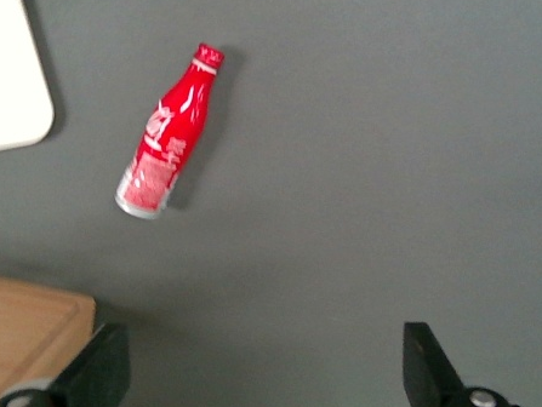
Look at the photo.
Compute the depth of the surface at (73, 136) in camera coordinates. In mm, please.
511 mm.

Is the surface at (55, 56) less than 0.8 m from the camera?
Yes.

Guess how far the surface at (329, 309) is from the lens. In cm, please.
56.2 cm.

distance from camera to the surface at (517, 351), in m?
0.575 m.

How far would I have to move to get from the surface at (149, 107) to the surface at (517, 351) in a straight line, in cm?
52.6 cm.

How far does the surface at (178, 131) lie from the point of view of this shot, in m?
0.464 m.

